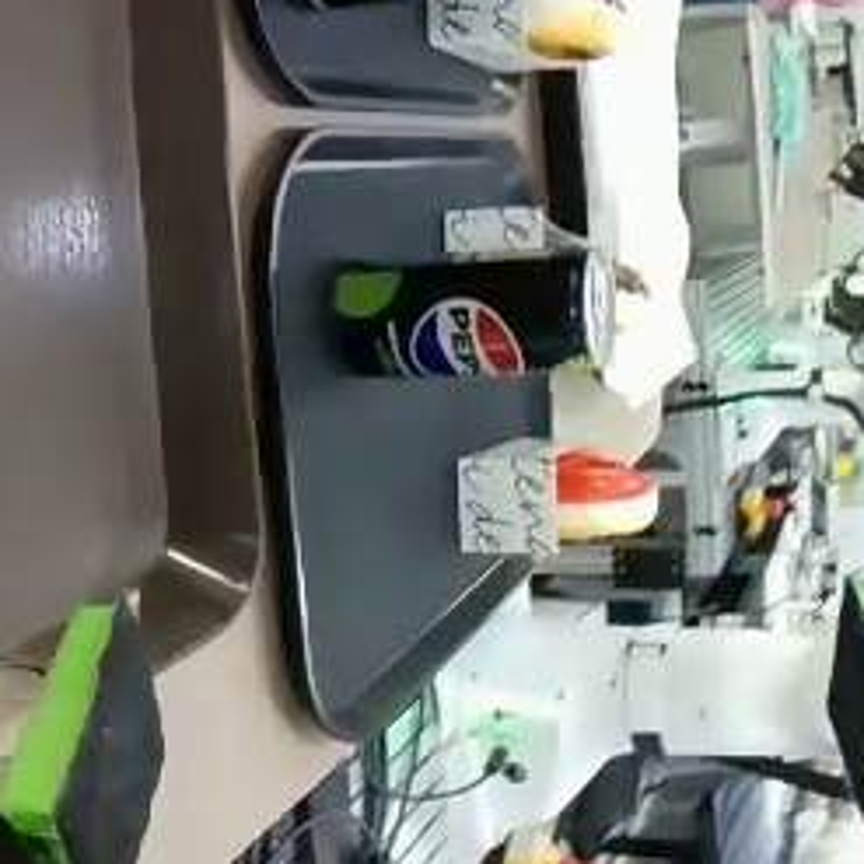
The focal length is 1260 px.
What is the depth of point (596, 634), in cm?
118.2
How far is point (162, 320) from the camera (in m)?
0.409
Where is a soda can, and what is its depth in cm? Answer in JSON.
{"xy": [505, 316], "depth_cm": 52.5}
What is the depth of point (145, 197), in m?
0.406
